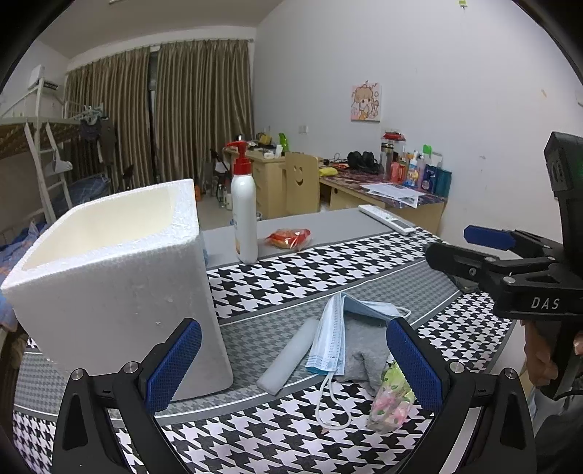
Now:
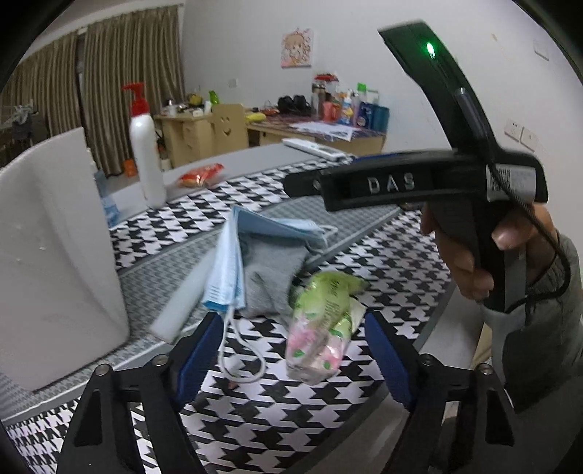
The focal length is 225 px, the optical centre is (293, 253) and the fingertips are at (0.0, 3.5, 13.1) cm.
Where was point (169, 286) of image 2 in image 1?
[270, 346]
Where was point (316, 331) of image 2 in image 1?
[395, 398]
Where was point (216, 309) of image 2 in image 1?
[317, 373]
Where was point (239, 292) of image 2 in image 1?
[340, 363]
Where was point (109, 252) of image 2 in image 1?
[212, 305]
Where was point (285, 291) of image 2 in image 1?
[381, 369]
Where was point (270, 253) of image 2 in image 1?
[360, 330]
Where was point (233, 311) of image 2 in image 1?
[332, 376]
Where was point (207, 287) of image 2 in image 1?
[312, 355]
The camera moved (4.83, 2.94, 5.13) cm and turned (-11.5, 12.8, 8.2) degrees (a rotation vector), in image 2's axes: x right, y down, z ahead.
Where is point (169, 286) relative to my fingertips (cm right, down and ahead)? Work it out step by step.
Same point in image 1: (270, 346)
Lens distortion: too large to triangulate
Depth: about 18.2 cm
Right of the camera: about -11.4 cm
Down from the camera: about 3.0 cm
Offset = (right, down, depth) - fingertips = (-11.4, 3.0, 18.2) - (0.0, 3.5, 13.1) = (-11.4, -0.5, 5.1) cm
Between the fingers? no
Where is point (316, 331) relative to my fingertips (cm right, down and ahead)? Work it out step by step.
Same point in image 1: (395, 398)
Lens distortion: too large to triangulate
Depth: about 12.7 cm
Right of the camera: about 1.3 cm
Down from the camera: about 4.6 cm
Offset = (right, down, depth) - fingertips = (1.3, 4.6, 12.7) - (0.0, 3.5, 13.1) = (1.3, 1.1, -0.4) cm
Between the fingers? yes
